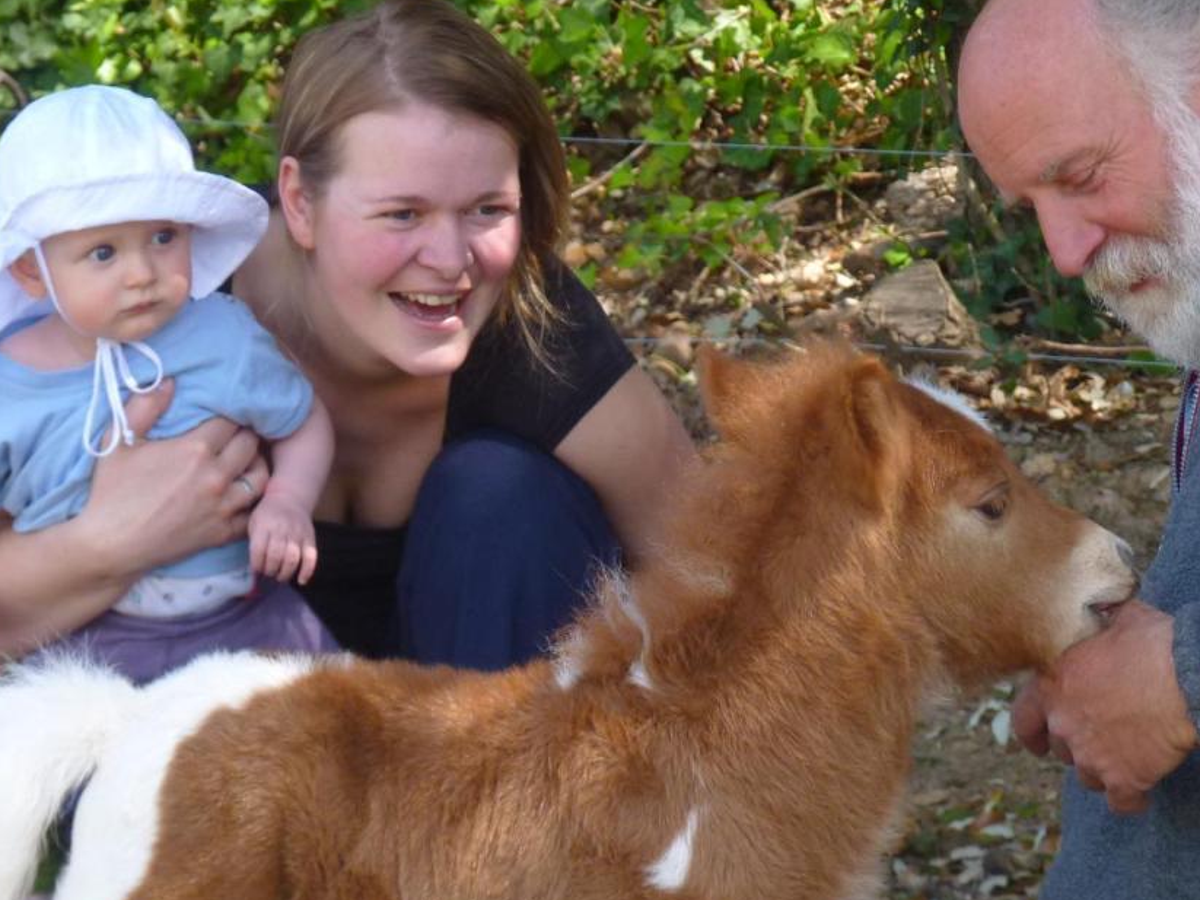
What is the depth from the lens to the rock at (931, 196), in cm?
723.8
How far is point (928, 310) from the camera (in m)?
6.480
